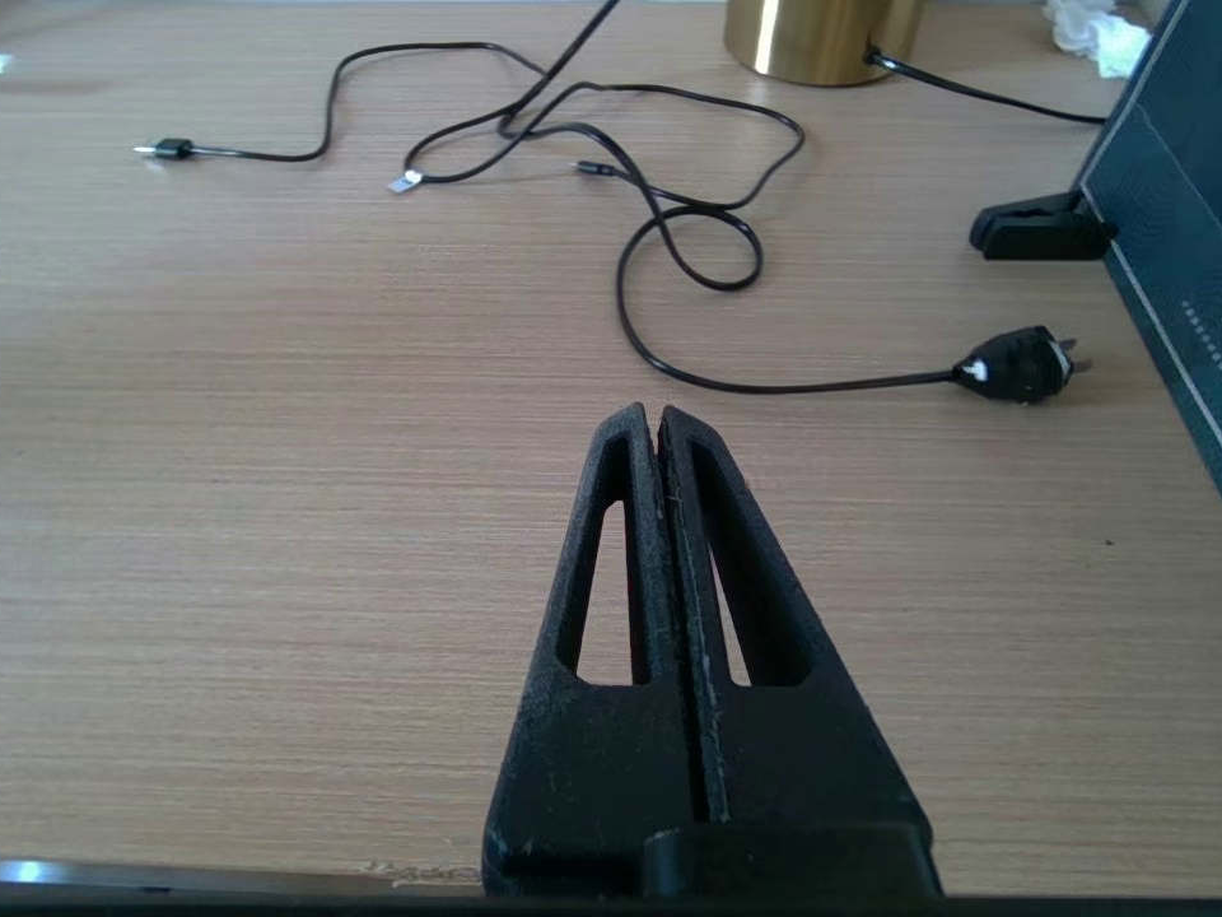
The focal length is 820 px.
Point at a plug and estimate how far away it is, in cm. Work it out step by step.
Location: (1020, 367)
Opposite edges: (1003, 334), (1034, 402)
Span in the image = √((1034 - 1003)² + (402 - 334)²) = 75 px
Real span ≈ 3.2 cm
Distance from the camera = focal length · real span / span in the image = 820 · 3.2 / 75 = 35.0 cm
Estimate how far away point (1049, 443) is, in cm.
33.7
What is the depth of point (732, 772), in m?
0.073
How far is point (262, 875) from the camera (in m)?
0.242
